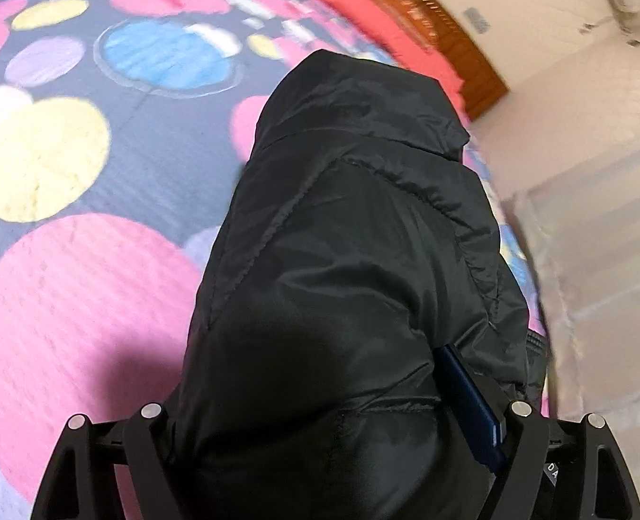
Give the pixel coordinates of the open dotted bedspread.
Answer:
[53,233]

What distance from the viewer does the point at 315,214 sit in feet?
0.35

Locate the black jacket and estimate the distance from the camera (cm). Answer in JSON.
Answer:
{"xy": [338, 262], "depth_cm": 9.8}

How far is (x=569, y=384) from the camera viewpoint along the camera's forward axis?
0.50 metres

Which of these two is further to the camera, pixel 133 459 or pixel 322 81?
pixel 322 81

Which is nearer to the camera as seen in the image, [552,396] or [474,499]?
[474,499]

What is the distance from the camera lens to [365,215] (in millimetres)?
111

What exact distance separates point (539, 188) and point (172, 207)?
1.13 metres

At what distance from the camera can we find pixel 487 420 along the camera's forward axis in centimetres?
6.6

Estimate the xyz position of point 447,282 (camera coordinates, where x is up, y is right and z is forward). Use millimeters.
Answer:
(-9, 53, 113)

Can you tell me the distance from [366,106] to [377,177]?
43 mm

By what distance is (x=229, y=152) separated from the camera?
0.691 feet

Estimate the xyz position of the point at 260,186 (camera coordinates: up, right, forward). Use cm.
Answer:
(3.1, -2.6, 12.1)

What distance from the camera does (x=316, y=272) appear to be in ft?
0.31

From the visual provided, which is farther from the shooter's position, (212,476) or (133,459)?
(212,476)

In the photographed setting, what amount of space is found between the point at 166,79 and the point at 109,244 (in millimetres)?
160

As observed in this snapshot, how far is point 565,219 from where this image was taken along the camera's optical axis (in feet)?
2.30

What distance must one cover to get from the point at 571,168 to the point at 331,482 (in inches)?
46.94

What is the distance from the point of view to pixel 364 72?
0.13 metres
